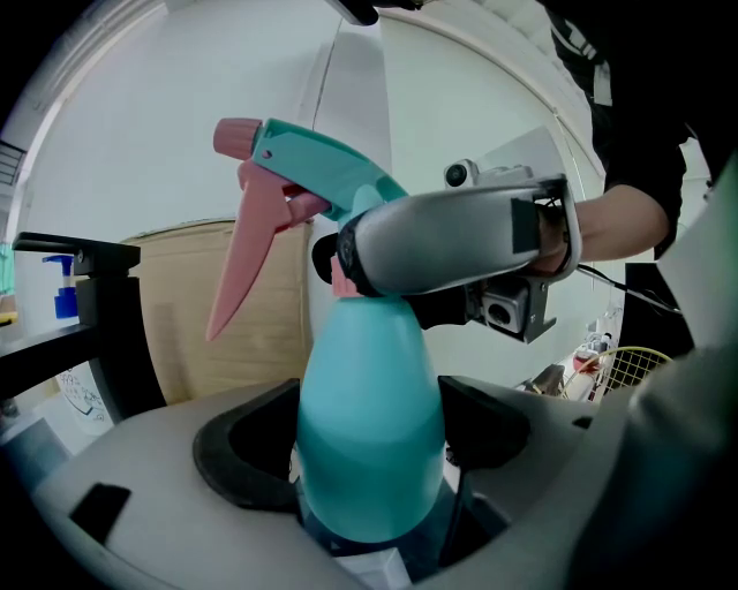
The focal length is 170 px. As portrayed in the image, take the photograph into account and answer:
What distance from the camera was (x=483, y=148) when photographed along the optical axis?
16.62 inches

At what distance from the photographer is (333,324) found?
56 millimetres

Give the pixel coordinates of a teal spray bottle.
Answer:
(370, 439)

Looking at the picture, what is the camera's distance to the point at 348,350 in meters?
0.050

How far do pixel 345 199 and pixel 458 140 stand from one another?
23.78 inches

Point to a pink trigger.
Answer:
[241,259]

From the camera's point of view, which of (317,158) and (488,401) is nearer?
(488,401)

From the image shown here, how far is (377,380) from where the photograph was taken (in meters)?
0.045

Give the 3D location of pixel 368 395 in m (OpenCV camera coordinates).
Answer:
(-0.001, 0.028, 0.044)

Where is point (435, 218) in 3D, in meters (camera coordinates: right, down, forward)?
(0.026, -0.030, 0.064)

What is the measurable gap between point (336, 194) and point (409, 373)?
0.096m

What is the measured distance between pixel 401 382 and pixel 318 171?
0.107m

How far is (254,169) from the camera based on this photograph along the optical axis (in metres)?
0.080

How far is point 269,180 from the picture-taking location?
0.083 m

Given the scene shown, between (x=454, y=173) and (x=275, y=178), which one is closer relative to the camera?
(x=275, y=178)

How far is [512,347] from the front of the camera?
370mm

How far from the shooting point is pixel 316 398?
0.048 meters

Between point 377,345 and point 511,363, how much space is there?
517 mm
